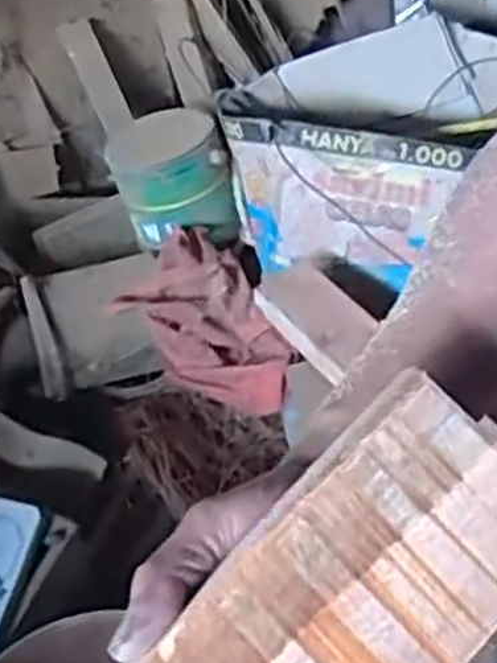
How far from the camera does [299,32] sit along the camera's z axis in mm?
1648

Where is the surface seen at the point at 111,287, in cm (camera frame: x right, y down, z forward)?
(-20.5, -7.1, 136.4)

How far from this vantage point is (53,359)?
130.8cm

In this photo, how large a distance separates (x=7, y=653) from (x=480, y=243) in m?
0.894

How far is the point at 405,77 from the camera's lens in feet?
4.562

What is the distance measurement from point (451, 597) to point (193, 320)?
3.271 ft

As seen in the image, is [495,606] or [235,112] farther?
[235,112]

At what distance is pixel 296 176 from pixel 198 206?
0.656ft

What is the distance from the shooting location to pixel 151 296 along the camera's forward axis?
133.6 cm

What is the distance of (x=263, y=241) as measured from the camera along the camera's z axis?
1319mm

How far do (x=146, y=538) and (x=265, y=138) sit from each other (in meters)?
0.592

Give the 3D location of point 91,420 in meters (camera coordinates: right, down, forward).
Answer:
(-0.224, 0.123, 1.340)

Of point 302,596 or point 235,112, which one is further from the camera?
point 235,112

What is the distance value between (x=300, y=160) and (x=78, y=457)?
0.525m

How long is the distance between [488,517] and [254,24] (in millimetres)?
1432

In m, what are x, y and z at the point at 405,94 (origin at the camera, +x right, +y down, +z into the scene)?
(0.256, -0.389, 1.401)

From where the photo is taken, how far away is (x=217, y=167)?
1361 mm

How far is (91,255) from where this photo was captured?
61.66 inches

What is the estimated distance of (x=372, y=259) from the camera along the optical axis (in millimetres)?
1257

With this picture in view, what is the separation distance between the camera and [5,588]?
3.834ft
